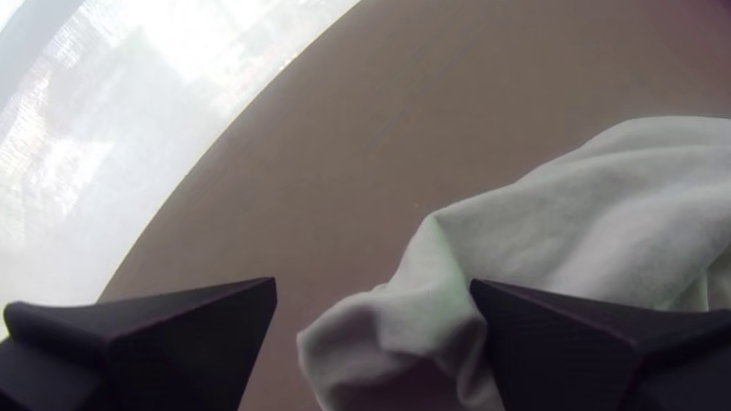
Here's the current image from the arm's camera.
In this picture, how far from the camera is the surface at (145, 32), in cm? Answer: 26.1 cm
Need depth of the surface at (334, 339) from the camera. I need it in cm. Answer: 11.1 cm
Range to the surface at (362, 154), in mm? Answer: 201 mm
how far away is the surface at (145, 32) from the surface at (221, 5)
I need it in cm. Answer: 8.1 cm
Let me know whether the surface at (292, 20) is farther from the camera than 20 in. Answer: no
